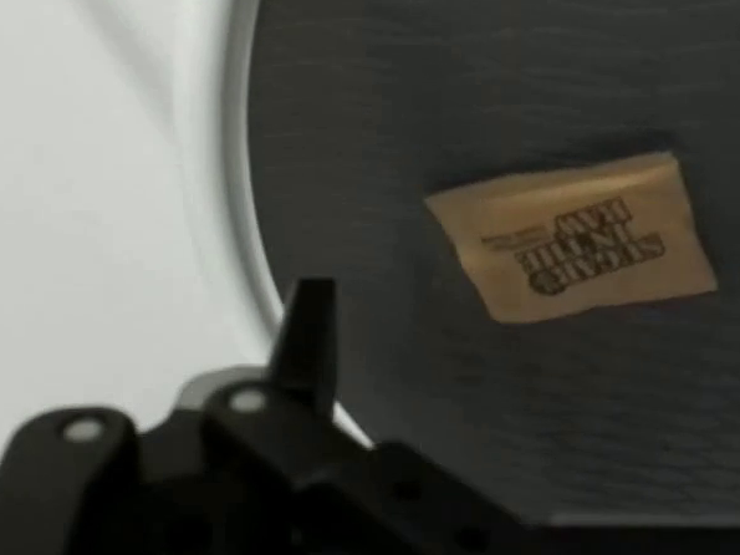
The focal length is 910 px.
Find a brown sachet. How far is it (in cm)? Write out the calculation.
Location: (576, 240)
Opposite edges: (459, 258), (693, 219)
Span in the image = √((693 − 459)² + (258 − 219)²) = 237 px
Physical span ≈ 6.1 cm
Depth = focal length × physical span / span in the image = 910 × 6.1 / 237 = 23.4 cm
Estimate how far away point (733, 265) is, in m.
0.232
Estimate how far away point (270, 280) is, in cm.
25.8
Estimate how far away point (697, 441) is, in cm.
28.3
